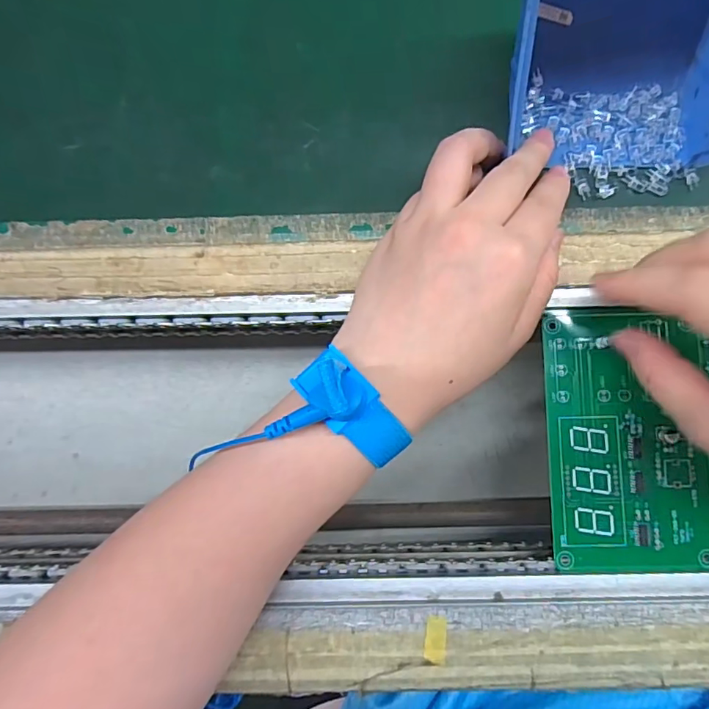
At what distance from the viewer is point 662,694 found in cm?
34.0

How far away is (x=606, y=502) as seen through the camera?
0.23 meters

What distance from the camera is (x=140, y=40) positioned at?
0.28 meters

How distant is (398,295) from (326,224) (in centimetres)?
6.6

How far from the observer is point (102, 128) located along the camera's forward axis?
10.59 inches

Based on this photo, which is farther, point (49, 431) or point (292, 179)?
point (49, 431)

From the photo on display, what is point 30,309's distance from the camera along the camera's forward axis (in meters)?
0.27

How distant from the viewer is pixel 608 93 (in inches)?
9.24

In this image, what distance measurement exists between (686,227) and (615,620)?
18.8 cm

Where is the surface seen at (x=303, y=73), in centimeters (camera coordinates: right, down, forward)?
(-2.5, -14.8, 26.0)

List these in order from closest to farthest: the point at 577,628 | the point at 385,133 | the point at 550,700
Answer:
the point at 577,628, the point at 385,133, the point at 550,700

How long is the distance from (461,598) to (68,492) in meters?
0.29

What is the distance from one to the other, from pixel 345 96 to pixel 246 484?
19.7 centimetres

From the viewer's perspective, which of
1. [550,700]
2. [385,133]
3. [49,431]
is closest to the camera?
[385,133]

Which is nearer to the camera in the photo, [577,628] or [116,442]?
[577,628]

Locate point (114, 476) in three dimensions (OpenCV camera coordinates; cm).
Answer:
(-16.5, 8.4, 37.5)

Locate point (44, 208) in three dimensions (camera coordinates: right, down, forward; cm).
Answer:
(-15.1, -7.4, 26.3)

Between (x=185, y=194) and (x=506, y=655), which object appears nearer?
(x=506, y=655)

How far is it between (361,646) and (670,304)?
195mm

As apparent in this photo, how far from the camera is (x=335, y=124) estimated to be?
256 millimetres

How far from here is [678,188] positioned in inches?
8.95

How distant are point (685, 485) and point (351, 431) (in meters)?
0.17

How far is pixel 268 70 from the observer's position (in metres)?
0.27
